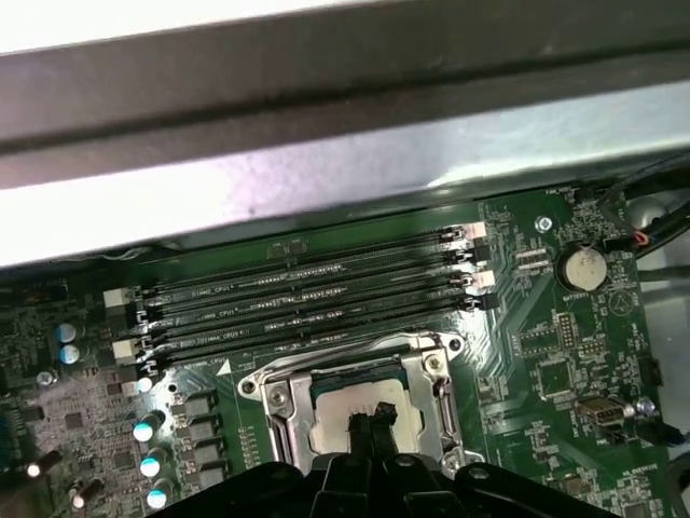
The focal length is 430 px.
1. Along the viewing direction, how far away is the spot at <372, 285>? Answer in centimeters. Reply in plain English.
The spot at <372, 285> is at a depth of 19.3 cm.
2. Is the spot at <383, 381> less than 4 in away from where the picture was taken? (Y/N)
N.
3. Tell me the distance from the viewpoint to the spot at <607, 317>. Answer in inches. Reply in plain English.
The distance between the lens and the spot at <607, 317> is 8.1 in.
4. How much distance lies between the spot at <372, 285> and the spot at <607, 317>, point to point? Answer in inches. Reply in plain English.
The direct distance between the spot at <372, 285> and the spot at <607, 317> works out to 4.6 in.
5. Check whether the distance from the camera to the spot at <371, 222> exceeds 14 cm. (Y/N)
Y.
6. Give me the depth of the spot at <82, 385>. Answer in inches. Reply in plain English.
Along the camera's viewing axis, the spot at <82, 385> is 7.2 in out.
